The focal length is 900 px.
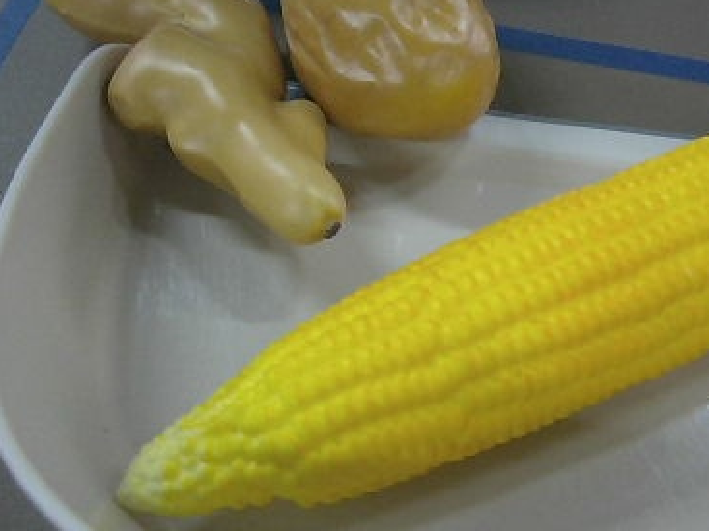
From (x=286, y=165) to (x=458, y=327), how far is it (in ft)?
0.218

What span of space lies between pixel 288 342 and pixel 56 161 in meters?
0.080

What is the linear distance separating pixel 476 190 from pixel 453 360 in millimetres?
84

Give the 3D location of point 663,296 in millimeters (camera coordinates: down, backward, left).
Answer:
(7, -189, -67)

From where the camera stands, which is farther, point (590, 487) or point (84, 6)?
point (84, 6)

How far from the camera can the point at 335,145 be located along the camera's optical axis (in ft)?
0.876

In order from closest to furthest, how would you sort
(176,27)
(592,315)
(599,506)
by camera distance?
(592,315), (599,506), (176,27)

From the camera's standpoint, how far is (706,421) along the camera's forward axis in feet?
0.717

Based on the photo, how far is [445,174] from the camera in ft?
0.852

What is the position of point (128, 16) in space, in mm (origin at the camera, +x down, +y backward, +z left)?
(-70, -257, 63)

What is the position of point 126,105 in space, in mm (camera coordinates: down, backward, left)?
(-42, -241, 59)

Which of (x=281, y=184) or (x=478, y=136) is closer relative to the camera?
(x=281, y=184)

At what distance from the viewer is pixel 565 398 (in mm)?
191

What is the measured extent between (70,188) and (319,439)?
0.318 ft

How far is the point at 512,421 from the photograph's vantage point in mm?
190

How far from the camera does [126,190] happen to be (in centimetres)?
25.4

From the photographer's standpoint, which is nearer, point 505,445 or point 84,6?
point 505,445

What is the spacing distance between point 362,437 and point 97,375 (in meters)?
0.077

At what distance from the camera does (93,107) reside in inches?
9.66

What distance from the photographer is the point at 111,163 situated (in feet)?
0.820

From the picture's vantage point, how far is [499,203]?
0.833ft

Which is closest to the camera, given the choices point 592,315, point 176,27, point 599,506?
point 592,315

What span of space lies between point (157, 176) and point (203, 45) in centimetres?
4.1
